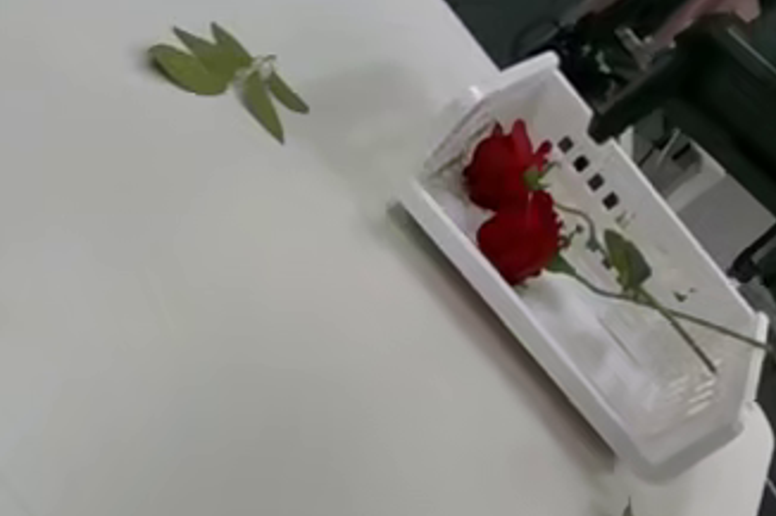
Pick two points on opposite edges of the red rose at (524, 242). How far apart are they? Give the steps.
Physical size ≈ 6.6 cm
Edges: (507, 207), (540, 273)
Apparent size = √((540 − 507)² + (273 − 207)²) = 74 px
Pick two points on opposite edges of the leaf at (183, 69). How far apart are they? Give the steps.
Physical size ≈ 5.8 cm
Edges: (150, 47), (220, 93)
Apparent size = √((220 − 150)² + (93 − 47)²) = 84 px
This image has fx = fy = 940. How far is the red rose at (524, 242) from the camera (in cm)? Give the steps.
Depth = focal length × physical size ÷ apparent size = 940 × 6.6 ÷ 74 = 83.8 cm
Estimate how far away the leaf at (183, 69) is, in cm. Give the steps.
Depth = focal length × physical size ÷ apparent size = 940 × 5.8 ÷ 84 = 64.9 cm
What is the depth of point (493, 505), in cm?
67.9
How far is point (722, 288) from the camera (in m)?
0.984
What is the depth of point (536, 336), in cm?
78.2
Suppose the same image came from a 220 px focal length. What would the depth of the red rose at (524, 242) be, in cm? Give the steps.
Depth = focal length × physical size ÷ apparent size = 220 × 6.6 ÷ 74 = 19.6 cm
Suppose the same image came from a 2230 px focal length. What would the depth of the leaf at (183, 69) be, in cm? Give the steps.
Depth = focal length × physical size ÷ apparent size = 2230 × 5.8 ÷ 84 = 154.0 cm
